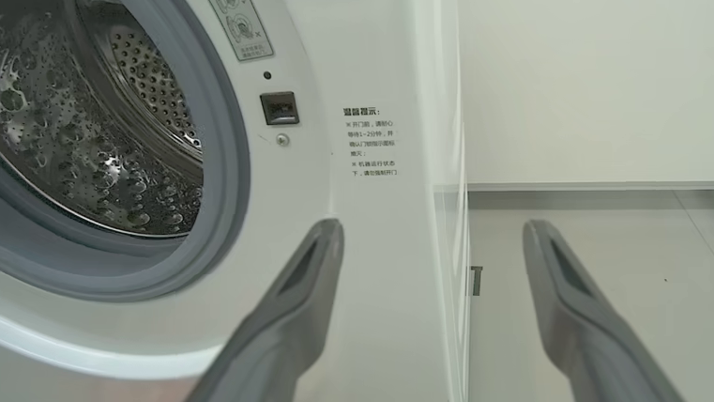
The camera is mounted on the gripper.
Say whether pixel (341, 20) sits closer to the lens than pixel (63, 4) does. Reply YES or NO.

YES

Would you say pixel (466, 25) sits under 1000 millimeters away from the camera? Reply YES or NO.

YES

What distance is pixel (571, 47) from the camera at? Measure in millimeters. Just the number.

703

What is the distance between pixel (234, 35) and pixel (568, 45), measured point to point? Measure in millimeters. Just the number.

622

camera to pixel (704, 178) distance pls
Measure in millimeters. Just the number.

770

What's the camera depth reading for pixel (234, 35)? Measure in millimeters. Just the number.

256

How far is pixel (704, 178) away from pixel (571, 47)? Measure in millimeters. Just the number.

361

